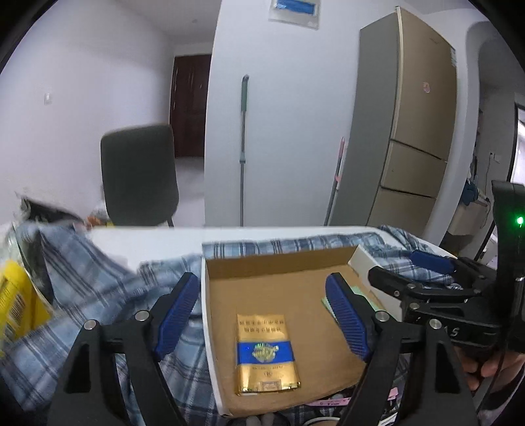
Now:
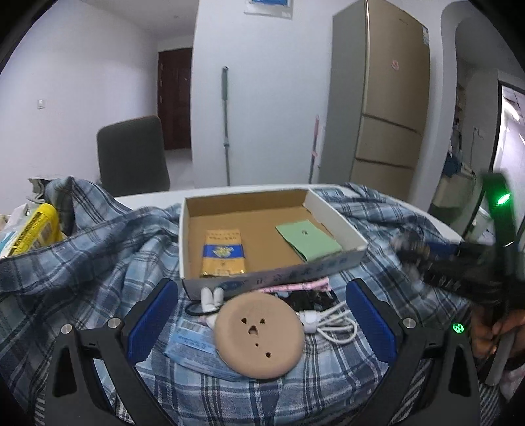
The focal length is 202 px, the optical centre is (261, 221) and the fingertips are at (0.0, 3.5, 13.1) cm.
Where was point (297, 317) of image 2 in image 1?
out of view
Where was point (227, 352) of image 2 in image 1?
out of view
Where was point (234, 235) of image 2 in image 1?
[278, 324]
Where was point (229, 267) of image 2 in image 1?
[276, 377]
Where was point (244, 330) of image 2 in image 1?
out of view
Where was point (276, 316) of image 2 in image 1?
out of view
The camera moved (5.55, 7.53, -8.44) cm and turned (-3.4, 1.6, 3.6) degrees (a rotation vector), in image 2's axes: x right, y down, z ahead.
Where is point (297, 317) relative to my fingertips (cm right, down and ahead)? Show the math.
Match in image 1: out of view, so can't triangulate
Depth ≈ 17.2 cm
Right of the camera ≈ 3.3 cm
Down from the camera ≈ 9.0 cm
From the fingertips = (right, down, depth) - fingertips = (3.3, 9.0, 17.2) - (0.0, 3.5, 13.1) = (3.3, 5.5, 4.1) cm
Is that point where the fingertips would close? no
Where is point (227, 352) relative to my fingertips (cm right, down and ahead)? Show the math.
Match in image 1: out of view, so can't triangulate
Depth ≈ 12.7 cm
Right of the camera ≈ -2.6 cm
Down from the camera ≈ 9.9 cm
From the fingertips = (right, down, depth) - fingertips = (-2.6, 9.9, 12.7) - (0.0, 3.5, 13.1) = (-2.6, 6.4, -0.4) cm
Is that point where the fingertips would close? no
